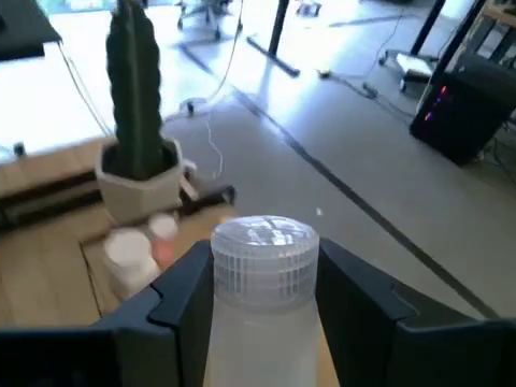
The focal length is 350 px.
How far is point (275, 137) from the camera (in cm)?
238.7
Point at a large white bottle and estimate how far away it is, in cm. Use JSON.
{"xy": [264, 246], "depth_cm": 9.4}
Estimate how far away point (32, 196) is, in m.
0.622
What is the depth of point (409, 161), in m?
2.411
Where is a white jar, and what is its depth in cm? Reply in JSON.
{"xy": [129, 261], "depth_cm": 30.6}
